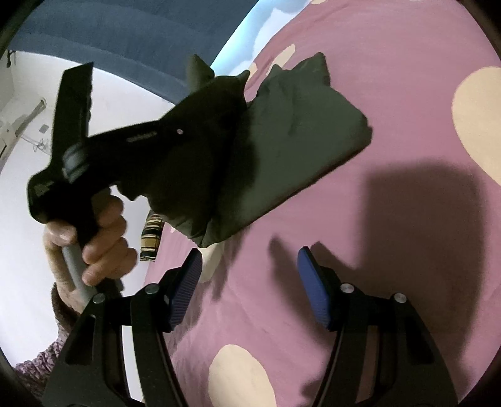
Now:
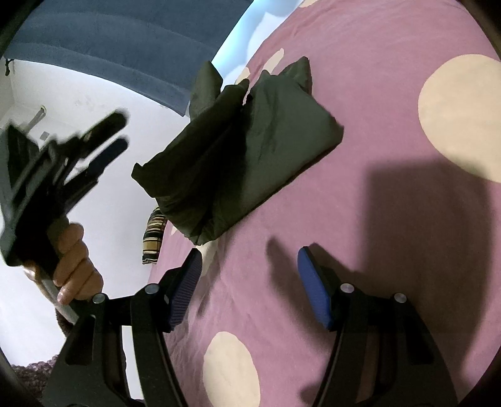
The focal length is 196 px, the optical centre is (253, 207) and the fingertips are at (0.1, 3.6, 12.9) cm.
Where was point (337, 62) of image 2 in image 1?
[358, 59]
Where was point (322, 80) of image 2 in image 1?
[342, 77]
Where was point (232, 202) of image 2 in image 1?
[241, 203]
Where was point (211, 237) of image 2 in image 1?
[216, 239]
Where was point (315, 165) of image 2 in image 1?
[340, 166]
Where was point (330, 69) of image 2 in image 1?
[351, 66]
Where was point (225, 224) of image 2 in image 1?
[233, 226]
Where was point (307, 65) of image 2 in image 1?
[323, 61]
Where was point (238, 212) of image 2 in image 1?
[248, 214]
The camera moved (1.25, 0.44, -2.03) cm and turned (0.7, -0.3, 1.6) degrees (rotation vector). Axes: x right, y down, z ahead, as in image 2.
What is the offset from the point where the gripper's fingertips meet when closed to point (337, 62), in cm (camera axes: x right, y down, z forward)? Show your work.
Match in image 1: (358, 59)
Lens distortion: too large to triangulate
Estimated depth ~ 15.8 cm
Right of the camera ~ 9.4 cm
Down from the camera ~ -16.1 cm
From the fingertips = (right, down, depth) - fingertips = (9.4, -16.1, 15.8) - (0.1, 3.6, 12.9) = (9.3, -19.7, 2.9) cm
Between the fingers? no
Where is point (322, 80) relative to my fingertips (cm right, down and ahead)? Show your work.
Match in image 1: (342, 77)
Lens distortion: too large to triangulate
Estimated depth ~ 17.6 cm
Right of the camera ~ 7.7 cm
Down from the camera ~ -14.2 cm
From the fingertips = (right, down, depth) - fingertips = (7.7, -14.2, 17.6) - (0.1, 3.6, 12.9) = (7.6, -17.8, 4.7) cm
Between the fingers? no
